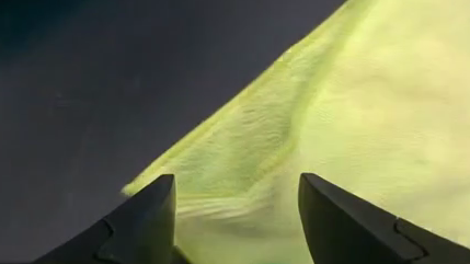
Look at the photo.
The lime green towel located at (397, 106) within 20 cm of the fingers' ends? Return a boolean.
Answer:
True
